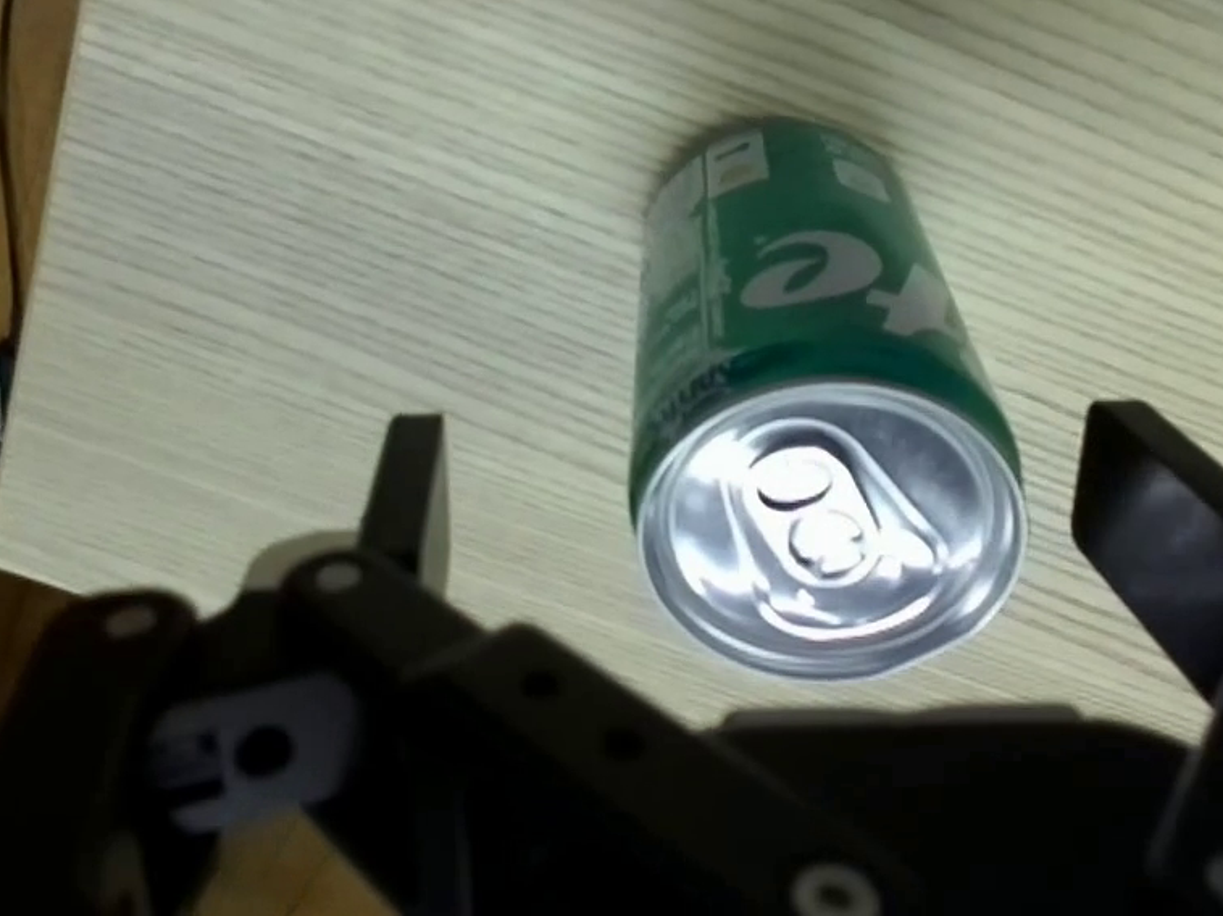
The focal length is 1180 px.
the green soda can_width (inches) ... 1.9
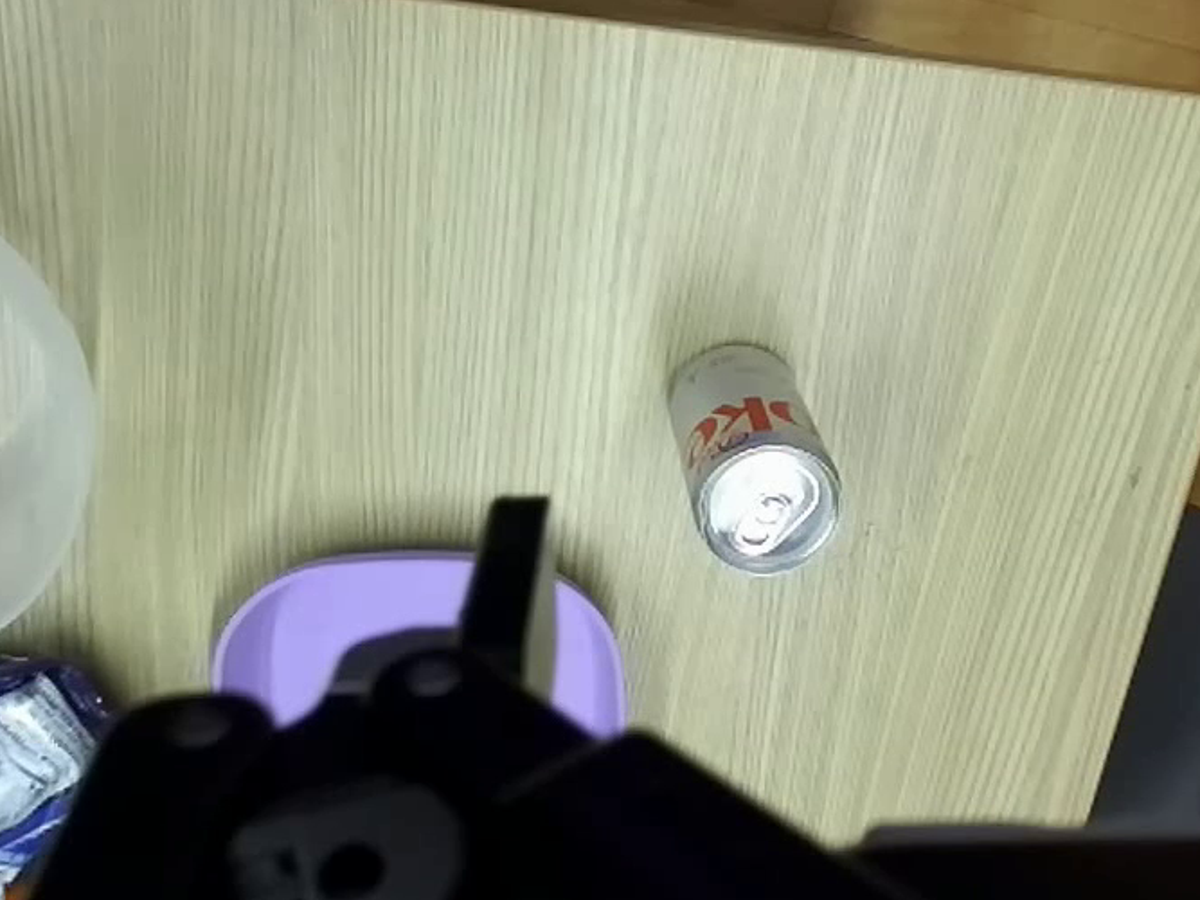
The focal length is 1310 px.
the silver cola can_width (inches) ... 2.1
